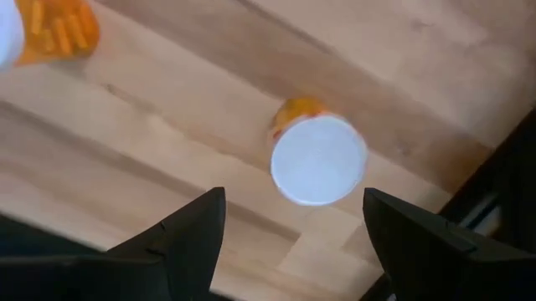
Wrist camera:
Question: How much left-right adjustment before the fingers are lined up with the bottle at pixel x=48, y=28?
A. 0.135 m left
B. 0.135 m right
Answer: A

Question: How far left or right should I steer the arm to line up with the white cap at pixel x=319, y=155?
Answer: 0.012 m right

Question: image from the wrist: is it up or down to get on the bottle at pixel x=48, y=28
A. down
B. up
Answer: B

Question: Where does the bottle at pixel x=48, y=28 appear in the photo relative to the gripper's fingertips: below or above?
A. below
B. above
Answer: B

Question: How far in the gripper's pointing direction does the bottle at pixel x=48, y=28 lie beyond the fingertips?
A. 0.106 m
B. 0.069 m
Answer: B

